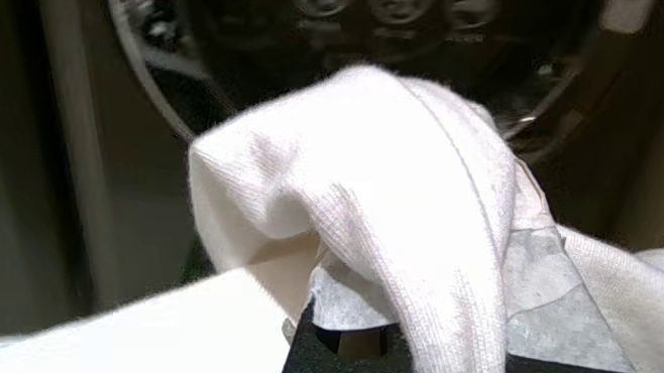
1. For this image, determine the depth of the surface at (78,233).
I'd say 859 mm.
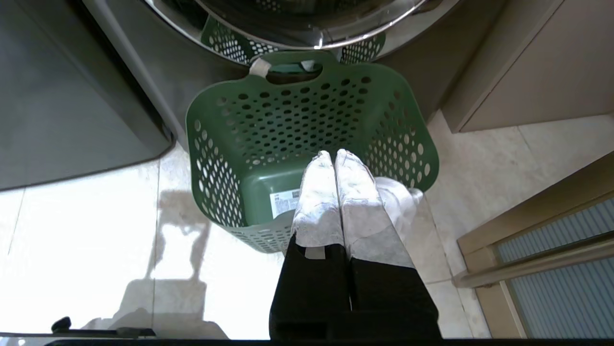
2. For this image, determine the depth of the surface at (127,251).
I'd say 710 mm.
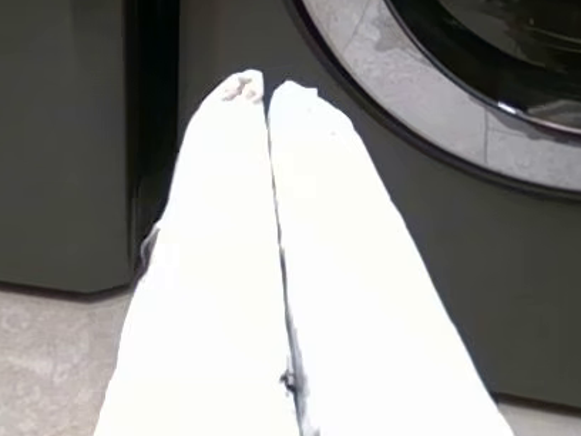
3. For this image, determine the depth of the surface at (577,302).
I'd say 893 mm.
